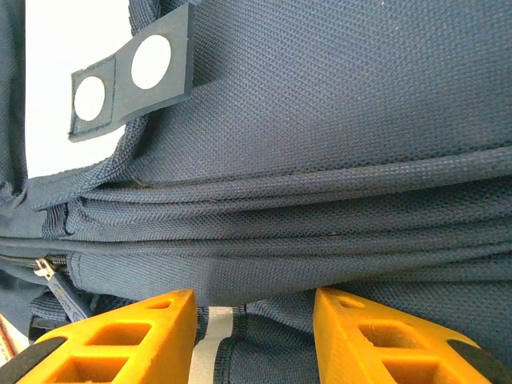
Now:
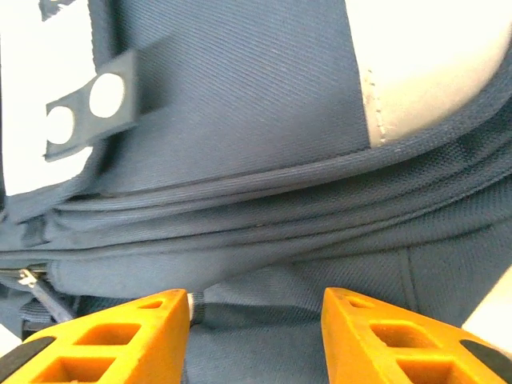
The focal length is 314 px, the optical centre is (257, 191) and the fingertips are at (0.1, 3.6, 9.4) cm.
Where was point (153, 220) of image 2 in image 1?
[195, 218]
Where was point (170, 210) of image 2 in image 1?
[216, 207]
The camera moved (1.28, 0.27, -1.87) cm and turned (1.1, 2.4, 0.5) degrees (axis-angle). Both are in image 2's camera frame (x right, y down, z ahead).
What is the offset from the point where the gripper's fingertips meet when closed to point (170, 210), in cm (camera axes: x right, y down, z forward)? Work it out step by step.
Same point in image 1: (216, 207)
Lens distortion: small
Without the rotation = (216, 207) rotated by (-1.1, -2.4, -0.5) degrees = (203, 214)
Shift in x = 203 - 170 = 33 px
Pixels from centre = 203 - 257 = -54 px
Depth = (focal length * move right - pixels from centre * move ahead) / shift = (314 * 1.28 - (-54) * (-1.87)) / 33 = (401.92 - 100.98) / 33 = 300.94 / 33 = 9.1 cm
Right of the camera = (x - centre x) * depth / focal length = (170 - 257) * 9.1 / 314 = -2.5 cm
Down from the camera = (y - centre y) * depth / focal length = (210 - 191) * 9.1 / 314 = 0.6 cm
Offset = (right, down, depth) - fingertips = (-2.5, 0.6, 9.1) - (0.1, 3.6, 9.4) = (-2.6, -3.0, -0.3) cm
Would closing now pinch that exact spot? no
